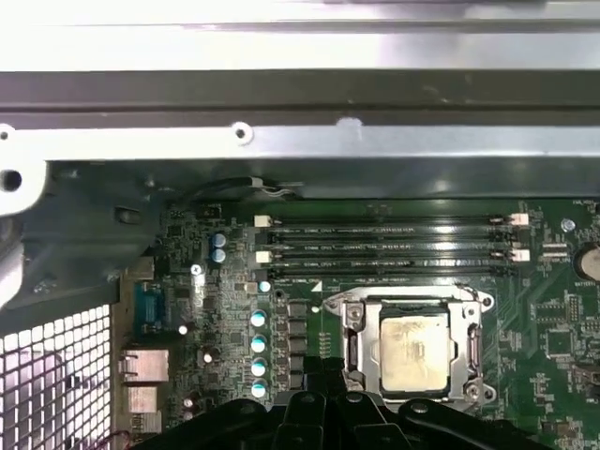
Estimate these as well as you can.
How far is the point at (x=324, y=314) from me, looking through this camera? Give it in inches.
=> 8.8 in from the camera.
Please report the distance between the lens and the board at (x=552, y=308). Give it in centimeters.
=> Its depth is about 22.6 cm.
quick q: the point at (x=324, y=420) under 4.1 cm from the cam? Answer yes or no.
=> No
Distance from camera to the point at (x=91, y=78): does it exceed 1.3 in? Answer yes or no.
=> Yes
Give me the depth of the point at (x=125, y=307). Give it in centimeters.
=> Approximately 20.0 cm.
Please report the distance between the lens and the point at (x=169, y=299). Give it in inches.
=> 8.8 in, roughly.
